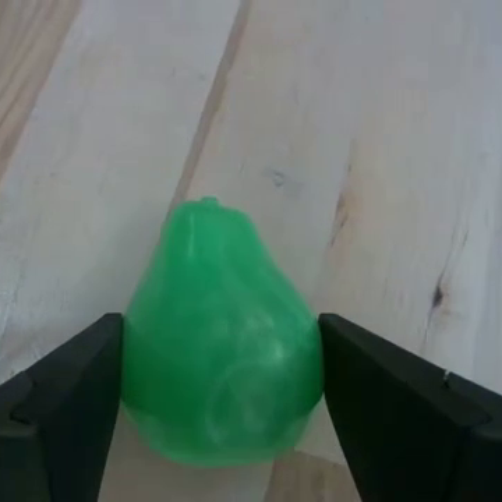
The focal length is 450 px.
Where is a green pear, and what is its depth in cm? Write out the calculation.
Position in the image: (219, 342)
Edges: (222, 205), (222, 465)
Apparent size = 465 - 205 = 260 px
True size ≈ 5.3 cm
Distance from the camera = focal length · true size / apparent size = 450 · 5.3 / 260 = 9.2 cm
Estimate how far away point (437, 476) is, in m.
0.063
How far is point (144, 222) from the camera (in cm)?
10.4
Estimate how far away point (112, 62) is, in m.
0.110
